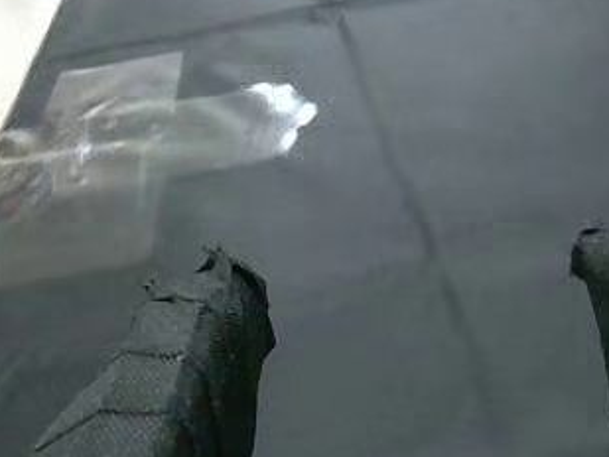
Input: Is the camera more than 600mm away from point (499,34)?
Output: No.
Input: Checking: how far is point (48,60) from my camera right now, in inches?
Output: Roughly 14.8in from the viewpoint.
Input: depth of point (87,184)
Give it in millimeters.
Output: 281mm, roughly.
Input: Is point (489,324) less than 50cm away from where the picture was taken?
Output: Yes.
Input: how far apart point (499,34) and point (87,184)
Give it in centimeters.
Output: It comes to 17.0cm.
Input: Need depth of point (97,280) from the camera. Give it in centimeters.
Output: That's 23.6cm.
